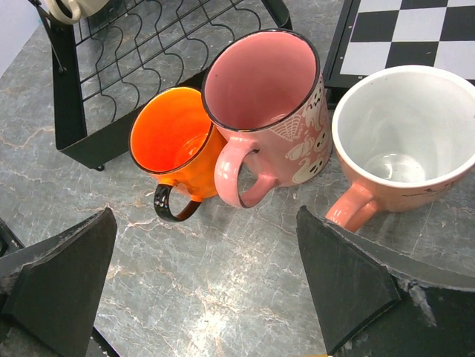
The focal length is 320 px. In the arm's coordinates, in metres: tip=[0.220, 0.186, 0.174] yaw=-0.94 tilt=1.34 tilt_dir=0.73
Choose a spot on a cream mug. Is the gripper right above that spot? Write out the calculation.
Cream mug: pixel (412, 118)
Spot straight below the gripper: (279, 269)
Error right in the image ≈ 0.118 m
Error up in the image ≈ 0.091 m
Image right, in the arm's axes = (cos(yaw), sin(yaw)) = (cos(-0.94), sin(-0.94)) = (0.590, -0.808)
Image up, in the arm's axes = (-sin(yaw), cos(yaw)) = (0.808, 0.590)
Move = error right · image right + error up · image up = 0.118 · (0.590, -0.808) + 0.091 · (0.808, 0.590) = (0.143, -0.042) m
Target = tip + move = (0.220, 0.186) + (0.143, -0.042) = (0.363, 0.144) m
Length of the move = √(0.143² + (-0.042)²) = 0.149 m
Lined up (within 0.02 m)? 0.149 ≥ 0.02, so no
